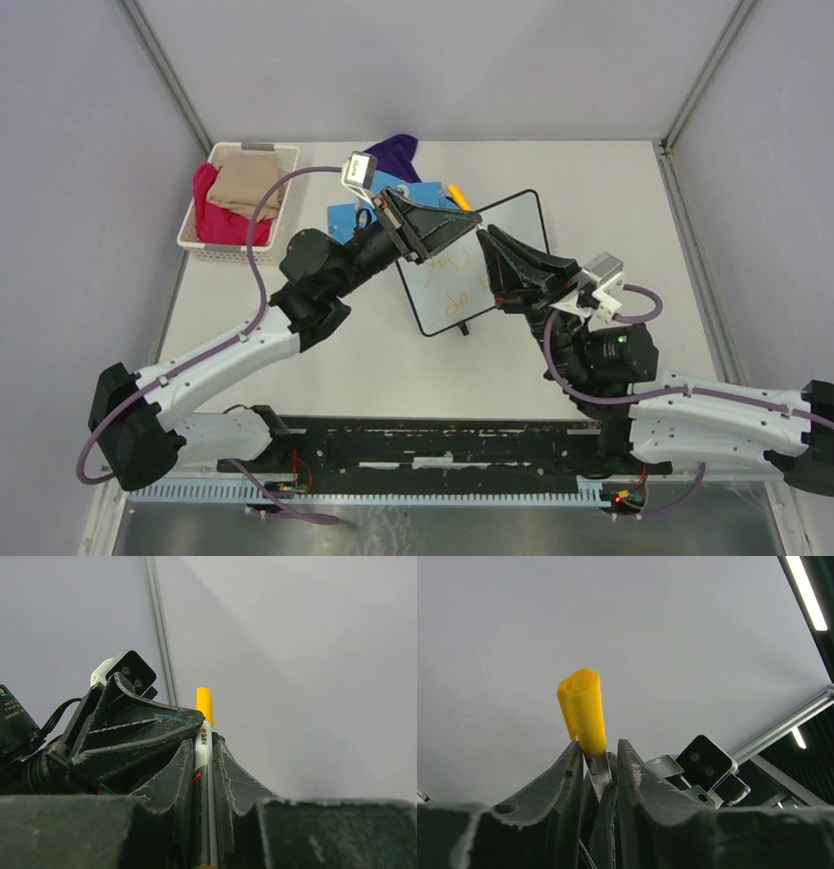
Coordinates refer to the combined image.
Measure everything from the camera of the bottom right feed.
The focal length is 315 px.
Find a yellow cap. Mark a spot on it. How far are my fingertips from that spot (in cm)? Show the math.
Where the fingertips would meet: pixel (599, 745), depth: about 14.9 cm
Yellow cap: pixel (583, 708), depth: about 10.4 cm
Forward = object depth - fingertip depth = 10.4 - 14.9 = -4.5 cm
Right of the fingertips: about -0.5 cm
Down from the fingertips: about -1.8 cm
Straight-line distance = sqrt(forward^2 + right^2 + down^2) = sqrt((-4.5)^2 + (-0.5)^2 + (-1.8)^2) = 4.9 cm
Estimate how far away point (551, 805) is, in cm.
7.4
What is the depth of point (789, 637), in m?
0.745
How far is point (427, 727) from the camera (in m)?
0.692
